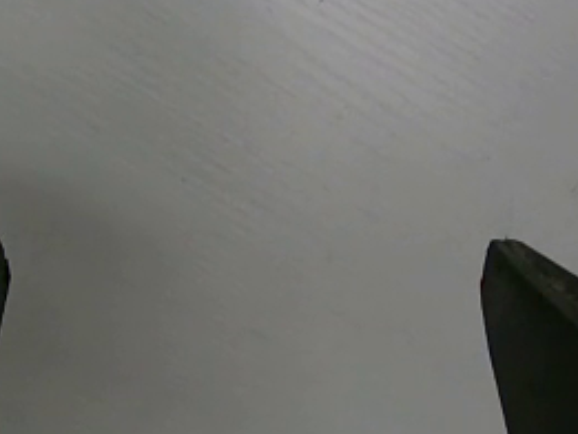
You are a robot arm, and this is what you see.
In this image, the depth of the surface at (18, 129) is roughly 29.3 cm.
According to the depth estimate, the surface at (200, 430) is 33.5 cm from the camera.
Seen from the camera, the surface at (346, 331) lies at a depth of 33.2 cm.
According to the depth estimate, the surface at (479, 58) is 31.0 cm from the camera.
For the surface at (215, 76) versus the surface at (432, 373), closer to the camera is the surface at (215, 76).
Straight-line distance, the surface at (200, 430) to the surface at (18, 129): 13.2 cm.
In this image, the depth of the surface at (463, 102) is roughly 31.4 cm.
